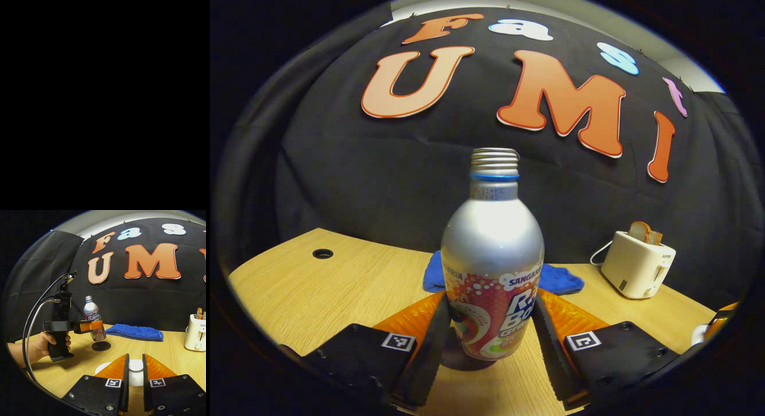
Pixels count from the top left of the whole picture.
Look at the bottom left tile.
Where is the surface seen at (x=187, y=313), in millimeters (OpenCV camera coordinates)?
(475, -3, 360)

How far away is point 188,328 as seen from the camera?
0.950 ft

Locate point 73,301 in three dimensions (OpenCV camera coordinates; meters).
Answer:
(-0.337, -0.140, 0.969)

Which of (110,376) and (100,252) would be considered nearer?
(110,376)

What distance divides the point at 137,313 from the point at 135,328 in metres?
0.12

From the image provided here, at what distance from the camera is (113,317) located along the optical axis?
73.5cm

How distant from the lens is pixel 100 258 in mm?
691

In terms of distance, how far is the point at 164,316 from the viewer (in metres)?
0.47

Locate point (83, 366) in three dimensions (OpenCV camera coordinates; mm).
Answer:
(-91, 215, 286)

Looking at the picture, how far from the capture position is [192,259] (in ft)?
0.78

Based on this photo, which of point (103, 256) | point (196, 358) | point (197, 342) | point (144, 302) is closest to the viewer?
point (196, 358)

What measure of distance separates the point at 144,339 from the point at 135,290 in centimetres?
35.4

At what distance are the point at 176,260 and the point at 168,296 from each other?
264mm

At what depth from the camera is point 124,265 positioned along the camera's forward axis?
557mm

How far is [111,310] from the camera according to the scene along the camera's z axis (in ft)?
2.40

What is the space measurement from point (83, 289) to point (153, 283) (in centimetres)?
65.8

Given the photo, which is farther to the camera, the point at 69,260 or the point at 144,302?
the point at 69,260

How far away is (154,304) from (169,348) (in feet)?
1.04

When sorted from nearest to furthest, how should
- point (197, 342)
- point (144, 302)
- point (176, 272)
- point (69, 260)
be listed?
point (197, 342), point (176, 272), point (144, 302), point (69, 260)

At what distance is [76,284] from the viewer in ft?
3.08

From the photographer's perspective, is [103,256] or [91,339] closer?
[91,339]

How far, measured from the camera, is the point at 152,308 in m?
0.50

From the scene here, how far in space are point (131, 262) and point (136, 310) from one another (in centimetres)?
38.6
